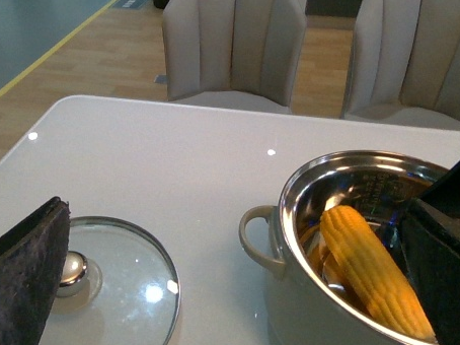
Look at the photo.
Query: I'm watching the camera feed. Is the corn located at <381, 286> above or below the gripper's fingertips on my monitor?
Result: below
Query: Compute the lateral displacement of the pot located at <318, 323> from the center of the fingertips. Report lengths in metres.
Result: right: 0.094 metres
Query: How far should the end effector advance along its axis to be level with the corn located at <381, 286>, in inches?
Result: 6.0 inches
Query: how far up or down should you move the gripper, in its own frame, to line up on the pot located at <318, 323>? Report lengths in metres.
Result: down: 0.236 metres
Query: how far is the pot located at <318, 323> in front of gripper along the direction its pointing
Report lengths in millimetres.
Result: 127 millimetres
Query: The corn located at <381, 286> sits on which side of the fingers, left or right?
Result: right
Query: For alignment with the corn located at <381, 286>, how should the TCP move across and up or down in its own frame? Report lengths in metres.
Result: right: 0.152 metres / down: 0.221 metres
